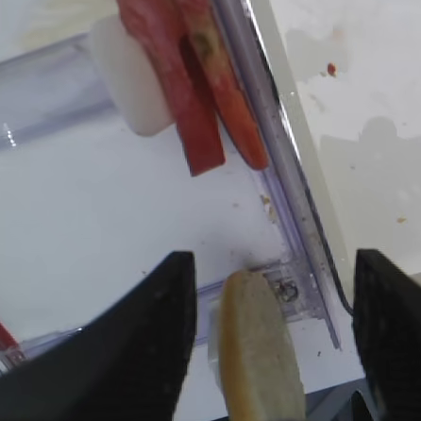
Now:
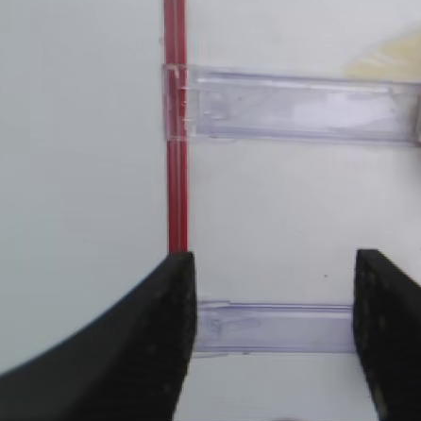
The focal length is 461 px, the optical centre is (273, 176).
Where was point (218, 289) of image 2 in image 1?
[40, 325]
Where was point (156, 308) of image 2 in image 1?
on the gripper
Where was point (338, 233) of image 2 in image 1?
[128, 224]
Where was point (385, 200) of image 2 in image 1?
[157, 171]
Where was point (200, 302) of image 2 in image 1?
[32, 341]
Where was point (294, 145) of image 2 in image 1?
[14, 151]
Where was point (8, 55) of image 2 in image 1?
out of view
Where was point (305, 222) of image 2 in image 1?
[84, 226]
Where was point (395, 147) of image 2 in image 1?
hidden
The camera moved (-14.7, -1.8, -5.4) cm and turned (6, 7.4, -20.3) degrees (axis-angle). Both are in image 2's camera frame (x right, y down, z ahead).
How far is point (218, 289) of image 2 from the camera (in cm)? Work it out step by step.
Match in image 1: (40, 325)
Lens distortion: small
With the camera's turn undone = (40, 325) rotated by (-6, -7.4, 20.3) degrees = (-101, 281)
Disparity in x = -101 - 218 = -319 px
Pixels from centre = -101 - 273 = -374 px
Depth = (focal length · move right - pixels from centre · move ahead) / disparity = (461 · (-14.7) - (-374) · (-5.4)) / (-319) = (-6776.7 - 2019.6) / (-319) = -8796.3 / (-319) = 27.6 cm
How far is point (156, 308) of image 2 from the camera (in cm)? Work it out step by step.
Match in image 1: it moves with the camera, so can't triangulate
Depth ≈ 8.7 cm
